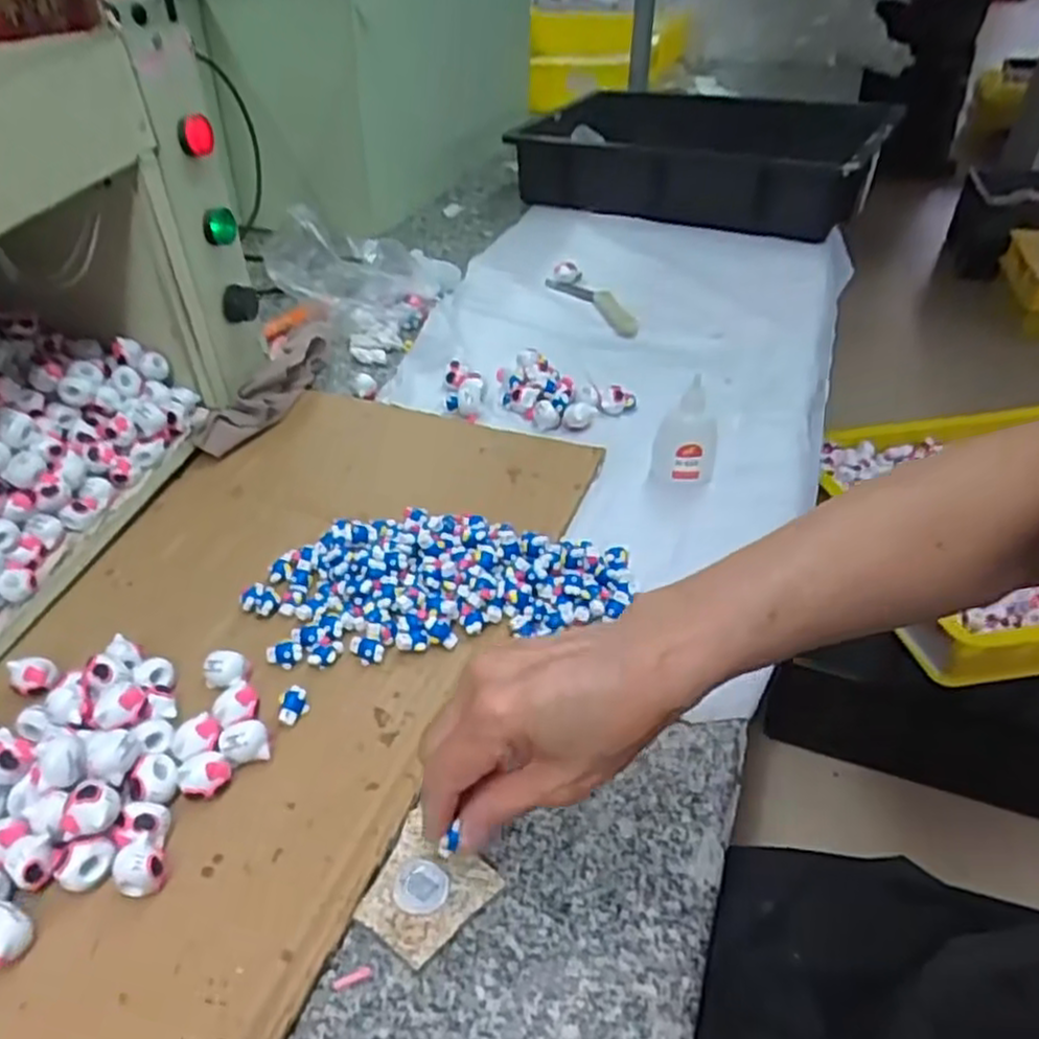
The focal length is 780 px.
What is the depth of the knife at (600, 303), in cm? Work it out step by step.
Opposite edges: (548, 278), (634, 337)
True size across the line of sight: about 11.2 cm
Size in the image = sqrt((634 - 548)^2 + (337 - 278)^2) = 104 px
Depth = focal length * true size / size in the image = 780 * 11.2 / 104 = 84.0 cm
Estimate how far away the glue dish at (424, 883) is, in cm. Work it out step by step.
Opposite edges: (392, 888), (449, 887)
True size across the line of sight: about 2.6 cm
Size in the image = sqrt((449 - 392)^2 + (888 - 887)^2) = 57 px
Depth = focal length * true size / size in the image = 780 * 2.6 / 57 = 35.6 cm
